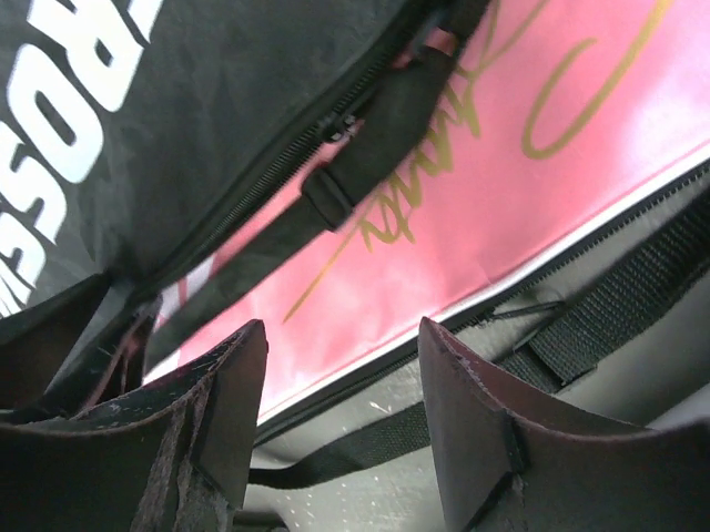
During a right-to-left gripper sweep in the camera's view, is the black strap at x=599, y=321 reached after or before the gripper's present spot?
before
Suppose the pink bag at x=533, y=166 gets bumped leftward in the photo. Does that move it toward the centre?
yes
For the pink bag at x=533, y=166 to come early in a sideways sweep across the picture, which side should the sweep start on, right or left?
right
